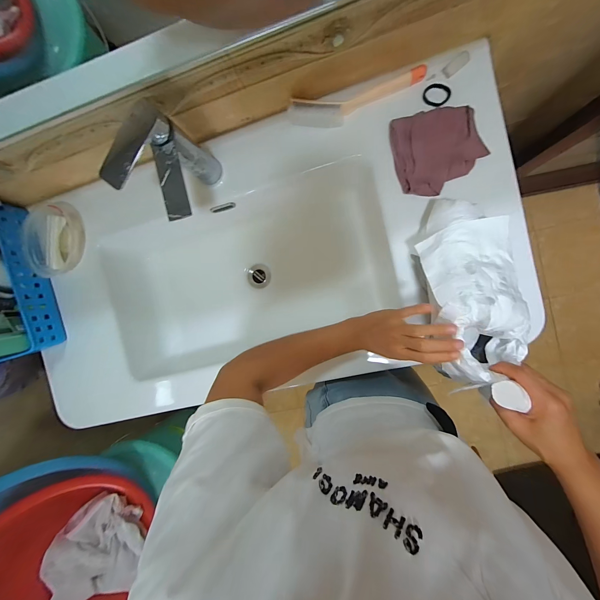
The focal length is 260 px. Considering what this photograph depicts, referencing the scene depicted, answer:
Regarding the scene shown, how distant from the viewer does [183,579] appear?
0.163 meters

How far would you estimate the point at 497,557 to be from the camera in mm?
199

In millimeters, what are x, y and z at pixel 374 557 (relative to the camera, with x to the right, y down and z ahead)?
(52, 180, 185)

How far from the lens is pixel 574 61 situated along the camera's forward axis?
55.2 centimetres

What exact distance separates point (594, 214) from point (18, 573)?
205.6cm

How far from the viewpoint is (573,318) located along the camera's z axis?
1.148 metres

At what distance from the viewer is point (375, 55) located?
1.476 feet

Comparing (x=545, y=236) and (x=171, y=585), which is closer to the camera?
(x=171, y=585)

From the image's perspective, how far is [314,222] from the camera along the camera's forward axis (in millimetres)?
607

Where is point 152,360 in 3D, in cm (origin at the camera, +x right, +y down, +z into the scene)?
(-35.6, 14.5, 64.0)

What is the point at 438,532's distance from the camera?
0.202 meters

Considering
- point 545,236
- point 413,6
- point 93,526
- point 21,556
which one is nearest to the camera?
point 413,6

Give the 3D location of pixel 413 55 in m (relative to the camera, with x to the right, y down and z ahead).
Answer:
(0.193, -0.416, 0.451)

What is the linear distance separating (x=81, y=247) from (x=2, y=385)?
31.7 centimetres

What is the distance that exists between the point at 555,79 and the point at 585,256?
2.969ft

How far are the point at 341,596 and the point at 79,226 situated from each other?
70.8 centimetres

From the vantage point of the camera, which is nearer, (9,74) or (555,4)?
(555,4)

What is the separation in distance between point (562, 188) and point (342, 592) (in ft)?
5.107

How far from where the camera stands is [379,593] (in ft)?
0.556

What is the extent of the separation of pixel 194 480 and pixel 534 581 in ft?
0.869

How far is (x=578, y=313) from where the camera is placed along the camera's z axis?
3.756ft

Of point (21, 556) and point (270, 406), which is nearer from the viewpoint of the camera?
point (21, 556)

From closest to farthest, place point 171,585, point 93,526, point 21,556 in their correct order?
point 171,585, point 21,556, point 93,526
